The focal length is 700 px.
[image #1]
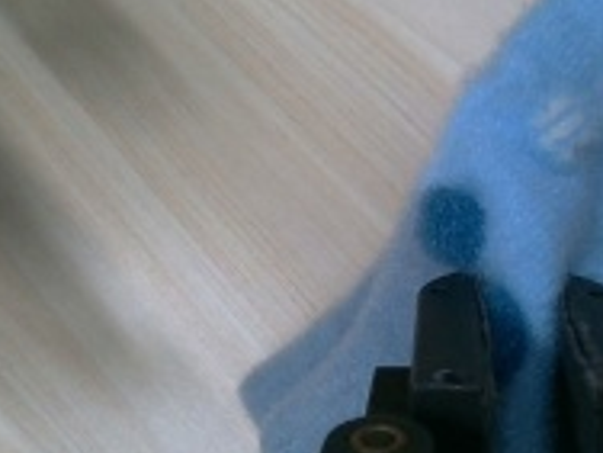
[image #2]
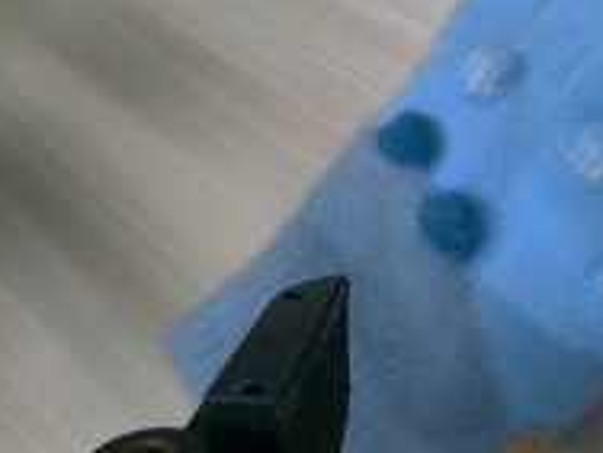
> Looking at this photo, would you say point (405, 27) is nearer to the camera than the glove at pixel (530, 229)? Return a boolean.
False
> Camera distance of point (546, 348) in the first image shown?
Approximately 3.4 in
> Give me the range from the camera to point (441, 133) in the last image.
Approximately 5.6 in
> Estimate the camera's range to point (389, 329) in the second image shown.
Approximately 5.4 in
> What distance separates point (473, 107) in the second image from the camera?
Approximately 5.6 in
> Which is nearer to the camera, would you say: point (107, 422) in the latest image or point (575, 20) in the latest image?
Point (575, 20) in the latest image
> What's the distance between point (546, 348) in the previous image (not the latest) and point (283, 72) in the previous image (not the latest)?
Approximately 5.3 in
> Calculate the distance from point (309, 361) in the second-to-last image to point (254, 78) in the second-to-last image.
Approximately 3.2 in
